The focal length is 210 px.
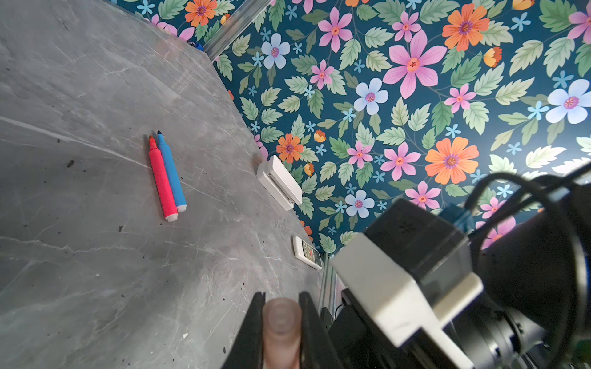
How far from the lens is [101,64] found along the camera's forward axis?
292mm

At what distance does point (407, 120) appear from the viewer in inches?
22.19

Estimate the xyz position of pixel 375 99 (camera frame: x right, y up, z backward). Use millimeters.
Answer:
(257, 228, -572)

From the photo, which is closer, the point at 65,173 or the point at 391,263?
the point at 391,263

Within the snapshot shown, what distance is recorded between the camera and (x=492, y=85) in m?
0.493

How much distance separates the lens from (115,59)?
12.50 inches

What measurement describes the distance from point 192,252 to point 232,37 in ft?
1.970

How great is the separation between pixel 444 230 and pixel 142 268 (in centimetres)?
26.8

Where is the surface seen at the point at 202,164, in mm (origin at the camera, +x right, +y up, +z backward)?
(-150, 39, -380)

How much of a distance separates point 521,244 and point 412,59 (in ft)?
1.831

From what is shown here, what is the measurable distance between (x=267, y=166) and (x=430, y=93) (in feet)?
1.504

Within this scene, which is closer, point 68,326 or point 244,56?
point 68,326

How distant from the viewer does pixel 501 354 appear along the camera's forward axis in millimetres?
128

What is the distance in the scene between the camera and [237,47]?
2.081ft

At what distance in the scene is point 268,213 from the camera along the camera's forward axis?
50.8cm

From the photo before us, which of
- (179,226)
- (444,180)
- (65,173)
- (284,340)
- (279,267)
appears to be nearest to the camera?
(284,340)

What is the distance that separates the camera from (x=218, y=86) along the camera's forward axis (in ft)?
1.907

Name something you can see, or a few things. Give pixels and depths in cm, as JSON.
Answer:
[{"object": "blue pen", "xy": [171, 172], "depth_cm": 29.2}]
